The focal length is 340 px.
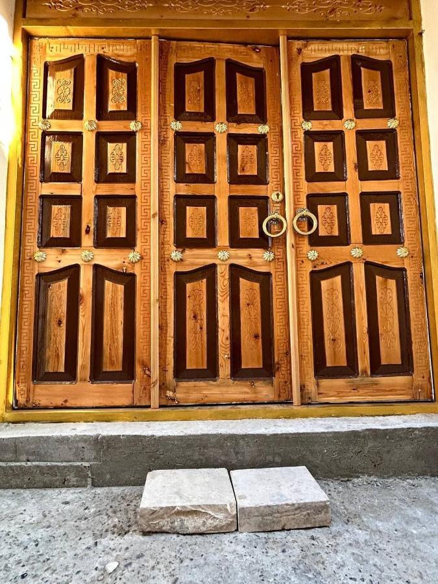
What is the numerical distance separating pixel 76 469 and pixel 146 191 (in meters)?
1.76

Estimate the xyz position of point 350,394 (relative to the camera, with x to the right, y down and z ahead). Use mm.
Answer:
(866, 679, 2215)

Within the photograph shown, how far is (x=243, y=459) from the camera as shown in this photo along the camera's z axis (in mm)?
1861

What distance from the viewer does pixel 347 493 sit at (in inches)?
68.8

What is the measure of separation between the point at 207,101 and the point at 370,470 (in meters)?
2.61

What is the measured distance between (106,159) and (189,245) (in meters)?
0.85

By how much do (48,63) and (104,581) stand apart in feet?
9.89

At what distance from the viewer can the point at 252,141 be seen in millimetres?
2416

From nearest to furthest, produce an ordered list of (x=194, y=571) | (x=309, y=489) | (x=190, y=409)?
1. (x=194, y=571)
2. (x=309, y=489)
3. (x=190, y=409)

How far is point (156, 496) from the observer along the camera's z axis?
1.51 metres

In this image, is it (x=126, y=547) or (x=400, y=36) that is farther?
(x=400, y=36)

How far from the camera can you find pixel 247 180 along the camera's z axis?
7.80 feet

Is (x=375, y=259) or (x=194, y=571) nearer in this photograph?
(x=194, y=571)

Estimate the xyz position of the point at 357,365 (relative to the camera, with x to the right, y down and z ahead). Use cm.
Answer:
(93, 49, 225)

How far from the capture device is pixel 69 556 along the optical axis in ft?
4.33

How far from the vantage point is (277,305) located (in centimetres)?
229

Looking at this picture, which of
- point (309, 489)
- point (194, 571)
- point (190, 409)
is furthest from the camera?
point (190, 409)

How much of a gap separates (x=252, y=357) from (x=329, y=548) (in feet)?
3.65

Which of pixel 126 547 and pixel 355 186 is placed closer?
pixel 126 547

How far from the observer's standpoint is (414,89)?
2381 millimetres

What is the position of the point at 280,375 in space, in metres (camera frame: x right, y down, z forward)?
(0.41, 0.56, 2.25)

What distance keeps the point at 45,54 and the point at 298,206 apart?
2.09m

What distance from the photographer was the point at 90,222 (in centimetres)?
228
